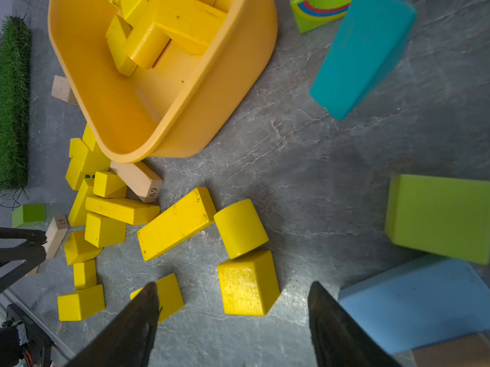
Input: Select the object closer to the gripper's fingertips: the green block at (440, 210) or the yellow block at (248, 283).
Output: the yellow block
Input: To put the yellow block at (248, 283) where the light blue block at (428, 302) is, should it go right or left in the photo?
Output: right
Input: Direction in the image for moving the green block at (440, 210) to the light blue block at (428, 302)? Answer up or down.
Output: down
